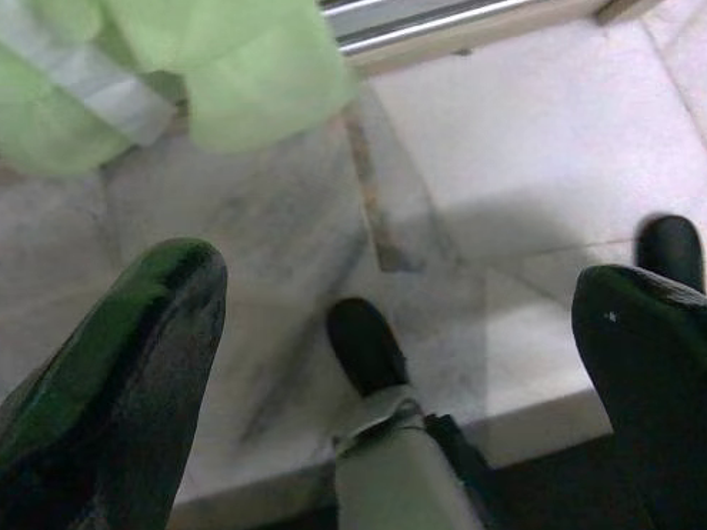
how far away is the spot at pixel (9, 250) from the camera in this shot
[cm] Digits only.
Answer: 65.2
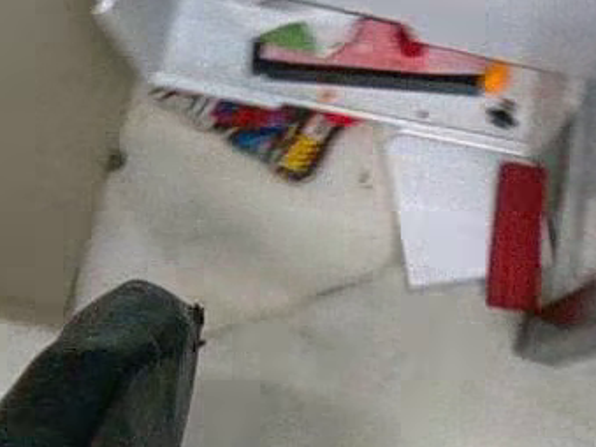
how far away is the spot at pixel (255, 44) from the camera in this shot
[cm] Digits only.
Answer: 66.0
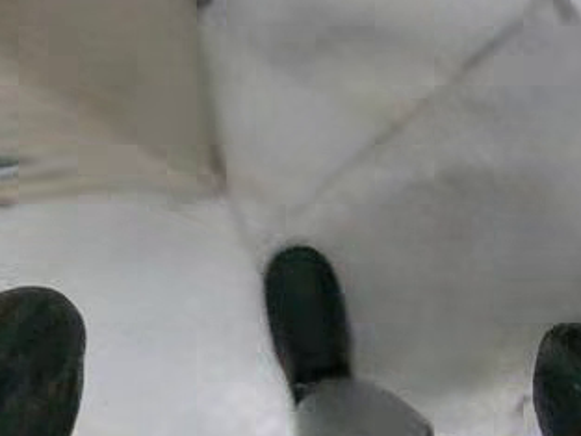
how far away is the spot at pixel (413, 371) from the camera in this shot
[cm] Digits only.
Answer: 66.4
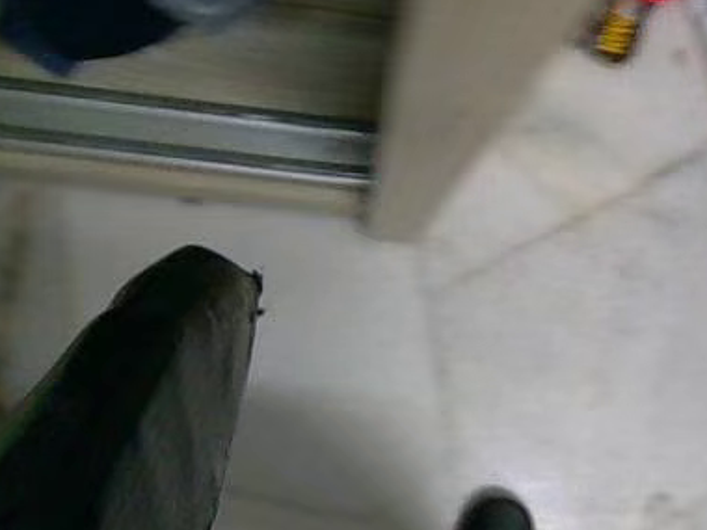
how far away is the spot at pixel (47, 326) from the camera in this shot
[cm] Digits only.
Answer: 66.7
